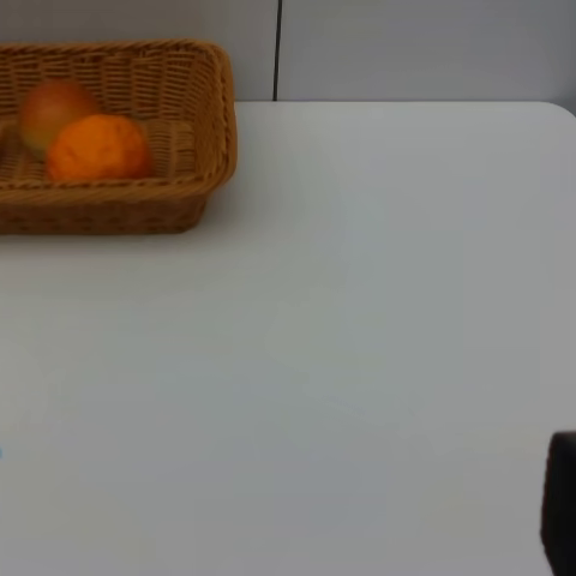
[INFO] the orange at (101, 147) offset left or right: left: 93 millimeters
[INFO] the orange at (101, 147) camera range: 496 millimeters
